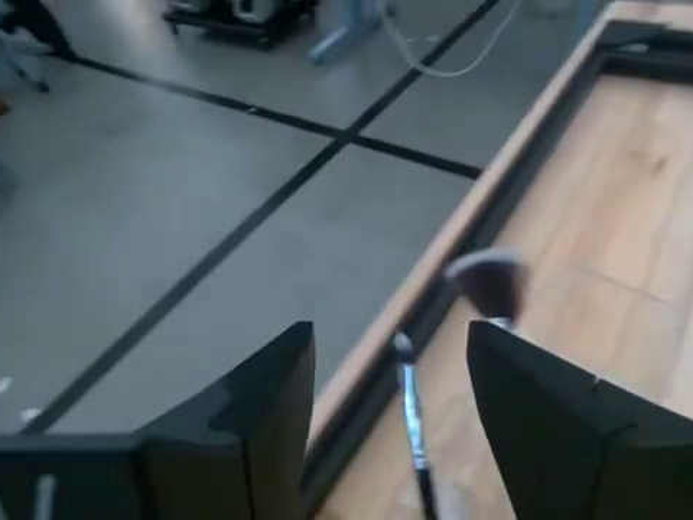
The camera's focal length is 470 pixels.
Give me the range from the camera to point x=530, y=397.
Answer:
The range from the camera to point x=530, y=397 is 8 centimeters.
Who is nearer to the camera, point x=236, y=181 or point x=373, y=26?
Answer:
Of the two, point x=236, y=181 and point x=373, y=26, the one nearest the camera is point x=236, y=181.
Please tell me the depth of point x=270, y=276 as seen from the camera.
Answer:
The depth of point x=270, y=276 is 146 centimeters.
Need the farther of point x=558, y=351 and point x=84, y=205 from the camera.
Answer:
Of point x=558, y=351 and point x=84, y=205, the one sitting further away is point x=84, y=205.
